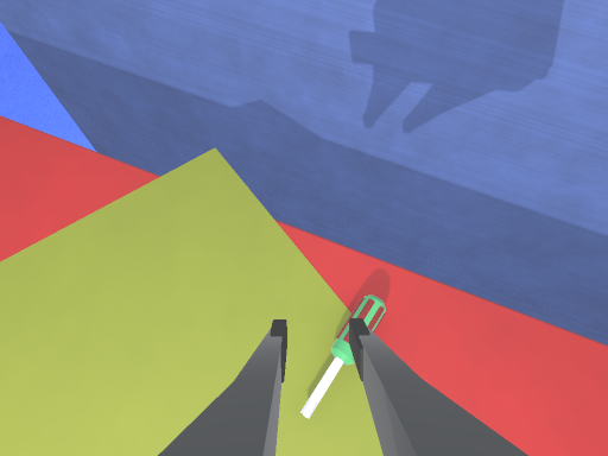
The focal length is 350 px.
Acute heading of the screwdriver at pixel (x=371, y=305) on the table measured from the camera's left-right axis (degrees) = 55°
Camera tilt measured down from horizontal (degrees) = 63°
